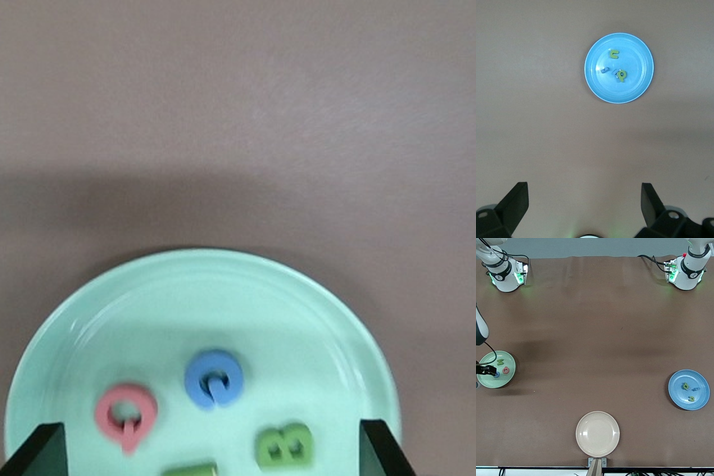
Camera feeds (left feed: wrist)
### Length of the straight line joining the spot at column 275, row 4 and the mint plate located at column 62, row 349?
Around 20.0 centimeters, point to point.

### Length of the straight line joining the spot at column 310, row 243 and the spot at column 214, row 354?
Around 7.6 centimeters, point to point.

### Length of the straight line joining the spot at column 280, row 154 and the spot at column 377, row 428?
Around 15.0 centimeters, point to point.

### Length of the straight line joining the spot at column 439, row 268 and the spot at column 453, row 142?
Around 6.5 centimeters, point to point.

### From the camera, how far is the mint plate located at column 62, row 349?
Depth: 24.9 centimeters.

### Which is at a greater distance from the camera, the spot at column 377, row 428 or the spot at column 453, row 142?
The spot at column 453, row 142, by depth.

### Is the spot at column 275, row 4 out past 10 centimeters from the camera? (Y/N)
Y.

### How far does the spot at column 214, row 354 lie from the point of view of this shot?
Maybe 25.7 centimeters.

